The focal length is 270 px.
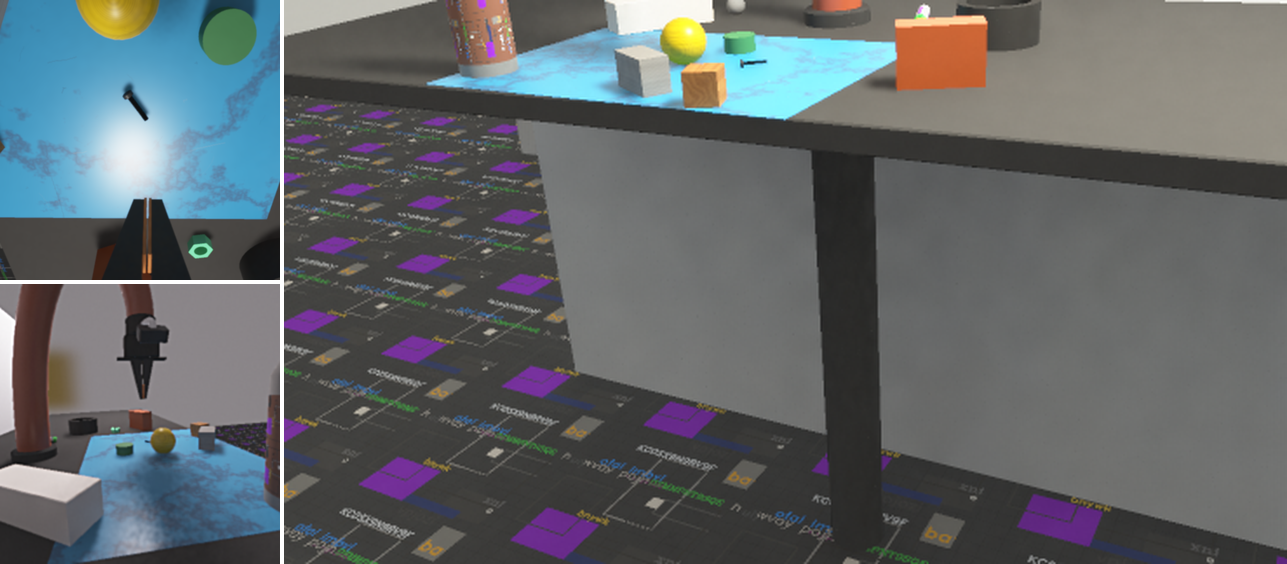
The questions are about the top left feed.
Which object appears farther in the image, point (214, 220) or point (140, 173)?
point (214, 220)

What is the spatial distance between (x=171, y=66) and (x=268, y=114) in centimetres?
10.1

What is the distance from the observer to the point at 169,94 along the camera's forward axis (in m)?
0.234

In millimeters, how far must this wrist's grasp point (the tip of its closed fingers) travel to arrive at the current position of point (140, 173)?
129

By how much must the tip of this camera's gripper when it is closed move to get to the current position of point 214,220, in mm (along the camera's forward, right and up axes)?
(162, 84, -57)

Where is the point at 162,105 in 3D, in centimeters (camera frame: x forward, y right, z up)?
(23.9, 2.0, 3.1)

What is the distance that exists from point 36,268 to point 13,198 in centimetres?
12.5

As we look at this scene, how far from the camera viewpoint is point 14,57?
0.222m

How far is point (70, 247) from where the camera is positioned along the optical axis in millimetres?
342

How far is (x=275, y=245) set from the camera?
320mm

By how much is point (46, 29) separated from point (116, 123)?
95 mm

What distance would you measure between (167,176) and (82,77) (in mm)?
131

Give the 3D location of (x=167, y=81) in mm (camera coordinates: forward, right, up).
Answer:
(228, 24, 50)

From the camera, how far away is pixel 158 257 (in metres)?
0.115

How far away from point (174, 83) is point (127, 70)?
0.041 metres

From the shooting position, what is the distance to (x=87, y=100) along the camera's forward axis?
23.9cm

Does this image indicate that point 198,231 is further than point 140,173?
Yes

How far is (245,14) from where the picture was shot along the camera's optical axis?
0.597ft

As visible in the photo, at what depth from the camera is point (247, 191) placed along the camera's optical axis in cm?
28.9

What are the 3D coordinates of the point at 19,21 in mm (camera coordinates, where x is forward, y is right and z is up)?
(208, -91, 90)

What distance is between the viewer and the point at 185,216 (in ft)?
1.018

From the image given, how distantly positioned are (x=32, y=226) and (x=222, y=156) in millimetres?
234
